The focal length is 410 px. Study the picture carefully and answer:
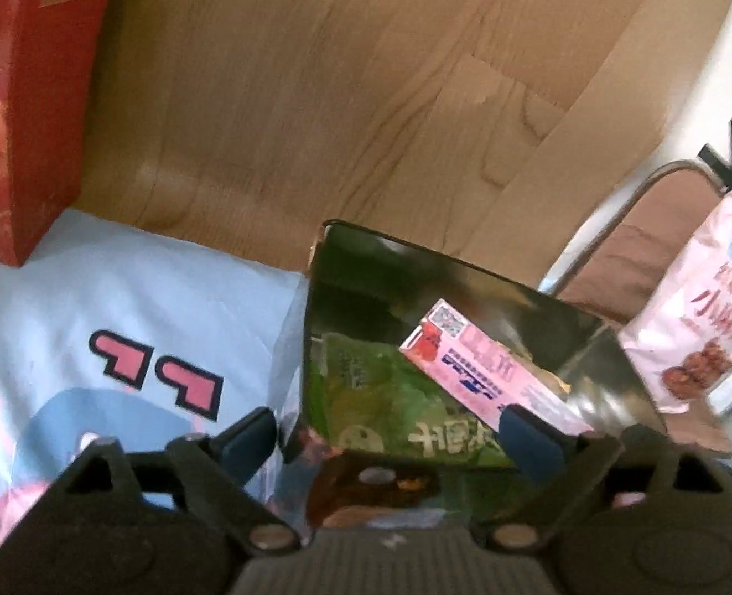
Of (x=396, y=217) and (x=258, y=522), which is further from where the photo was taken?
(x=396, y=217)

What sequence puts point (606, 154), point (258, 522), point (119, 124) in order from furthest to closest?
point (606, 154), point (119, 124), point (258, 522)

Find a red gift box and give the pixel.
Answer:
[13,92]

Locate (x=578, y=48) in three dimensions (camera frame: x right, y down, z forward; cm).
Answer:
(13.9, -17.0, 21.2)

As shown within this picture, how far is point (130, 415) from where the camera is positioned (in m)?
0.158

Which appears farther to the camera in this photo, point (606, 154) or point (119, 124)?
point (606, 154)

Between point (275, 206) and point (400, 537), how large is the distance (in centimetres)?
26.4

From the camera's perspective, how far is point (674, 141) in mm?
270

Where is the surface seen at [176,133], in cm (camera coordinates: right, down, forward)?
(-13.2, -11.4, 24.7)

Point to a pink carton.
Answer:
(483, 374)

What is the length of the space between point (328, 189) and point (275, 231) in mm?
49

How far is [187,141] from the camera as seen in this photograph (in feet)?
0.828

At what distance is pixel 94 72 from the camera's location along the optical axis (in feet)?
0.670

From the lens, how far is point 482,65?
229mm

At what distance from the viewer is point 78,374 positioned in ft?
0.520

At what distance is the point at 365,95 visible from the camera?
246mm

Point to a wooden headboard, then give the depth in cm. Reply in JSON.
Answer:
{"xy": [356, 76], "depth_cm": 23.6}

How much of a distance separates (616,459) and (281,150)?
10.36 inches

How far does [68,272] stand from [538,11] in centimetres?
32.7

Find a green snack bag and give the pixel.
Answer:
[383, 397]

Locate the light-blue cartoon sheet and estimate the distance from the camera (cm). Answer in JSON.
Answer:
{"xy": [107, 314], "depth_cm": 19.1}

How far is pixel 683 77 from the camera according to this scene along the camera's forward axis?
21.3 cm
